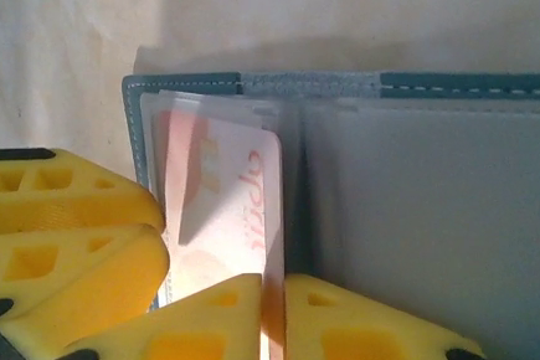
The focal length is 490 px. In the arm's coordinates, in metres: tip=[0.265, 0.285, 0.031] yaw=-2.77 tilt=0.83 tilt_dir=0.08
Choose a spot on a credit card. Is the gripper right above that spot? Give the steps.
Credit card: pixel (227, 184)
Where the gripper would land: (326, 268)
Error right in the picture ≈ -0.023 m
Error up in the picture ≈ 0.014 m
Picture right, in the arm's axes = (cos(yaw), sin(yaw)) = (cos(-2.77), sin(-2.77)) = (-0.932, -0.363)
Picture up, in the arm's axes = (-sin(yaw), cos(yaw)) = (0.363, -0.932)
Move = error right × picture right + error up × picture up = -0.023 × (-0.932, -0.363) + 0.014 × (0.363, -0.932) = (0.027, -0.005) m
New position = tip + move = (0.265, 0.285) + (0.027, -0.005) = (0.292, 0.280) m
Length of the move = √(0.027² + (-0.005)²) = 0.027 m
Lined up (within 0.02 m)? 0.027 ≥ 0.02, so no
